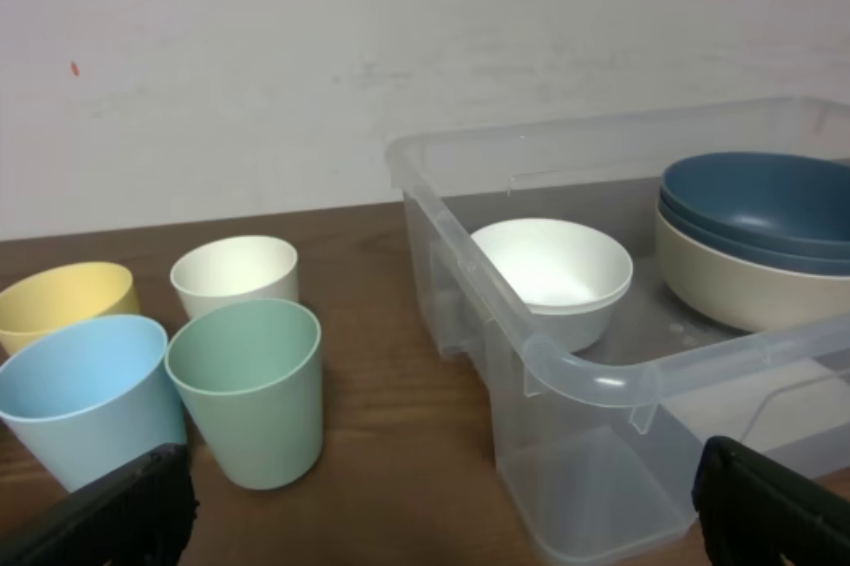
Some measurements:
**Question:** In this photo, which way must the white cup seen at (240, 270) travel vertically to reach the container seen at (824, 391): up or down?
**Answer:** down

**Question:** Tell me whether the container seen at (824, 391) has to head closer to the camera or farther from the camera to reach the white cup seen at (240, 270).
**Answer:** farther

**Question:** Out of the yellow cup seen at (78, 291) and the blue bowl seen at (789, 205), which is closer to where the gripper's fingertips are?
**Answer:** the yellow cup

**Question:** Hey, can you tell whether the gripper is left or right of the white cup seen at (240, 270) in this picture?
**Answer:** right

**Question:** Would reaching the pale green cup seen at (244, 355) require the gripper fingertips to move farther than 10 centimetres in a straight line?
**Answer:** yep

